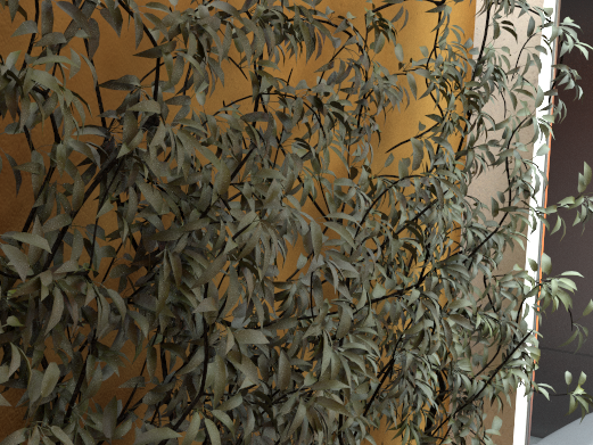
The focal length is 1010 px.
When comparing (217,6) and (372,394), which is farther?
(372,394)

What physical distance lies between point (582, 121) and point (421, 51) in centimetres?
395

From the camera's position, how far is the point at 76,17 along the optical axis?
1.66 m

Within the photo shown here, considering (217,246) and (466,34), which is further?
(466,34)

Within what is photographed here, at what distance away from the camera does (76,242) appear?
171 centimetres

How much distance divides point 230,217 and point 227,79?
0.57 meters

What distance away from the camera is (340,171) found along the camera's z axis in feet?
9.65

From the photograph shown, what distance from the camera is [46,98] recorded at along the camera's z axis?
1.67 m

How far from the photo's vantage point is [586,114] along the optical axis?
6.62 meters

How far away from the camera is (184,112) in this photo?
1.99 meters

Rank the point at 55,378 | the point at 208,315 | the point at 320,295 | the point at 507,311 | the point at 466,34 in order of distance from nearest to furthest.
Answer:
the point at 55,378
the point at 208,315
the point at 320,295
the point at 507,311
the point at 466,34

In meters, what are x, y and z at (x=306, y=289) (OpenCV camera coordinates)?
(0.02, 0.16, 2.36)

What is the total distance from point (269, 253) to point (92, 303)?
0.63 metres

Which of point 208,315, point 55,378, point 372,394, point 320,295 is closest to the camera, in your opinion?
point 55,378

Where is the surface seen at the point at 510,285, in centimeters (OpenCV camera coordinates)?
(69, 20, 330)

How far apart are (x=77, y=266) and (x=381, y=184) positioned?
1287mm

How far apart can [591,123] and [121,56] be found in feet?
16.5

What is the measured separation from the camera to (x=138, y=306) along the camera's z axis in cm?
185

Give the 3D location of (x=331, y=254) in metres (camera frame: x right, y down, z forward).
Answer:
(0.09, 0.08, 2.48)

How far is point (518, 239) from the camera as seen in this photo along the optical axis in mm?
3201

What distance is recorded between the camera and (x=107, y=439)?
5.97ft

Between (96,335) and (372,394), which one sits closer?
(96,335)

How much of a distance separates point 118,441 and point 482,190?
1.83 metres
